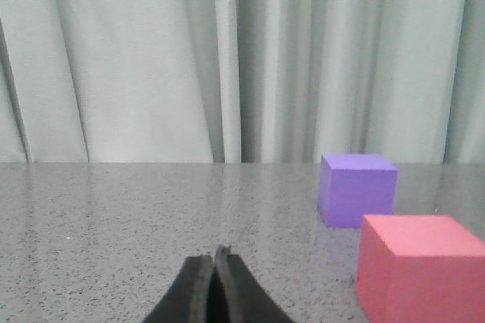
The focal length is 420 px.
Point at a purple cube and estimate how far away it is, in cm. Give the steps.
Position in the image: (357, 181)
Endpoints: (320, 190), (394, 190)
Size in the image = 394 - 320 = 74 px
Actual size ~ 7.2 cm
Depth = focal length * actual size / size in the image = 420 * 7.2 / 74 = 40.9 cm
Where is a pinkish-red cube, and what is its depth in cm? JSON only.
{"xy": [421, 265], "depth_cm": 23.8}
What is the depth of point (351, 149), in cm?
67.0
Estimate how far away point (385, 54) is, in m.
0.633
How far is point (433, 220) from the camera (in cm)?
28.4
